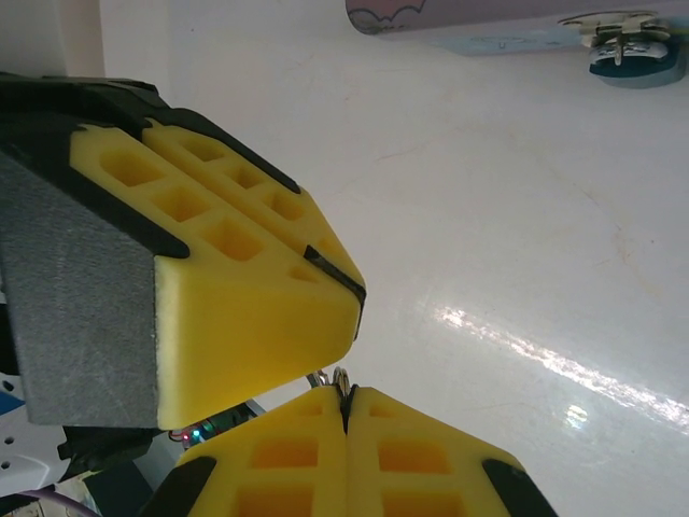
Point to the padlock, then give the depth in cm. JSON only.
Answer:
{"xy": [630, 54], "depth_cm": 12.8}

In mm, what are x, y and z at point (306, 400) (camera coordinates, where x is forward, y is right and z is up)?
(83, -7, -28)

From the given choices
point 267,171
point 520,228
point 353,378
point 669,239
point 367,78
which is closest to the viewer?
point 267,171

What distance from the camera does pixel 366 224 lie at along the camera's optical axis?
267 mm

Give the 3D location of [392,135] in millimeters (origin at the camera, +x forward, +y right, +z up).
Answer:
(242, 29, 70)

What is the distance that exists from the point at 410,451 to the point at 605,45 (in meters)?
0.13

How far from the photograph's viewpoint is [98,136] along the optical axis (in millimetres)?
78

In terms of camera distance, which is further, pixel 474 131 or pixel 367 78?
pixel 367 78

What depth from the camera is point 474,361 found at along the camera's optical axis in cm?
23.0

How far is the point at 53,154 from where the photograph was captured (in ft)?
0.22

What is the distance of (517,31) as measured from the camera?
0.13m

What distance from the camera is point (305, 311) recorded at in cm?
7.7

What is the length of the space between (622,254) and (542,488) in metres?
0.13

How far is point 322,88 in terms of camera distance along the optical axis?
273 millimetres

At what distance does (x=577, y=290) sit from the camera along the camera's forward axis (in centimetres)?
18.7

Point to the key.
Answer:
(339, 379)

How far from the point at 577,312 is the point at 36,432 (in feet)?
1.35

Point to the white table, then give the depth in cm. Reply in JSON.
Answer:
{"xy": [517, 215], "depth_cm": 20.0}

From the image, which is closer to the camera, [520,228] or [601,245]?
[601,245]

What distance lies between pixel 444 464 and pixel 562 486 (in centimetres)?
19.0
